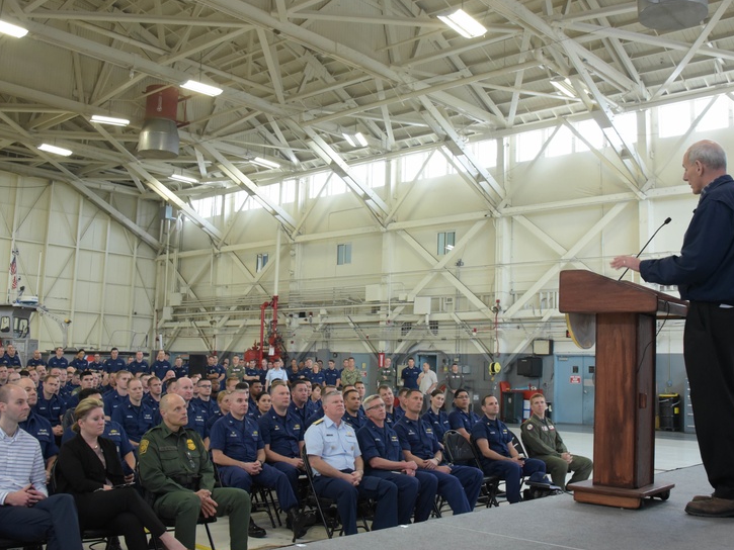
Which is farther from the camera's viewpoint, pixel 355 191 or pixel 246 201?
pixel 246 201

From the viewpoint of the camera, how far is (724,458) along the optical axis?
2.73 m

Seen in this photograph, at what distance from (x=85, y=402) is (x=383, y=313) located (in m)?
16.4

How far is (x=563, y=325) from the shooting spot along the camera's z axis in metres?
17.8

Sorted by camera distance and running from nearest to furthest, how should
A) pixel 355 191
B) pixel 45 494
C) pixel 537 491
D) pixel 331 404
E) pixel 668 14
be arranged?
pixel 45 494
pixel 331 404
pixel 537 491
pixel 668 14
pixel 355 191

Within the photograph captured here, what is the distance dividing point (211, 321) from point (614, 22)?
56.8 ft

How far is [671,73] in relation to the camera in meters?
15.1

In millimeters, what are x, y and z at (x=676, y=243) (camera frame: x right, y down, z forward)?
(6903, -711, 16052)

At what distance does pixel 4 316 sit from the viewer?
19764 mm

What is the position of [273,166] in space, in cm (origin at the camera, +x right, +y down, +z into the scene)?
(-287, -337, 2272)

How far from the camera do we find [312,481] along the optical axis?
5842mm

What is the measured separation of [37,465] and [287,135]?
739 inches

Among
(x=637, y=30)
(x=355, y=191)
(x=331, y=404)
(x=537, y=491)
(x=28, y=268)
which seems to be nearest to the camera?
(x=331, y=404)

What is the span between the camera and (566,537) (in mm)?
2431

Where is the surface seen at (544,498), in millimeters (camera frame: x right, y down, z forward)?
(771, 974, 3168)

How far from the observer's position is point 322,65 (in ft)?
58.2

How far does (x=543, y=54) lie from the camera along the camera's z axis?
15.0m

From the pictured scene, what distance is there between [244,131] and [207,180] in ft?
8.81

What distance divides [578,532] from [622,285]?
1016mm

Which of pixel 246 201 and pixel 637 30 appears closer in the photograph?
pixel 637 30

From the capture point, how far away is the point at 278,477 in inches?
255

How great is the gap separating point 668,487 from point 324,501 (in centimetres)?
335

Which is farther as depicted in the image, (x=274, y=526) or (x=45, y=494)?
(x=274, y=526)
